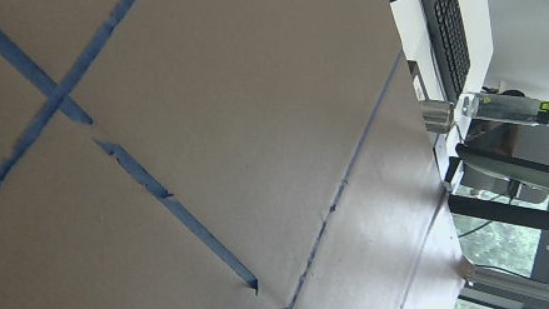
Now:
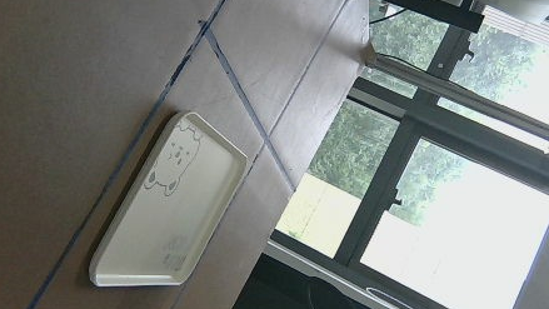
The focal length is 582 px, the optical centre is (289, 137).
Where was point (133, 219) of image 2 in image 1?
out of view
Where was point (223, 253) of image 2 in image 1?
out of view
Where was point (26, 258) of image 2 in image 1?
out of view
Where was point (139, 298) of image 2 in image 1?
out of view
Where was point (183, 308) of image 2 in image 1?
out of view
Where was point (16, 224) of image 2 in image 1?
out of view
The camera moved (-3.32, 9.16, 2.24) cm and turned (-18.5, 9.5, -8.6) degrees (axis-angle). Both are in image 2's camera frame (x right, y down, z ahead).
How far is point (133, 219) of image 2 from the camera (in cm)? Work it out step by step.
Same point in image 1: out of view, so can't triangulate
Depth ≈ 67.4 cm
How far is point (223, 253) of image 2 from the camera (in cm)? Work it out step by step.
Same point in image 1: out of view, so can't triangulate
Depth ≈ 105.4 cm
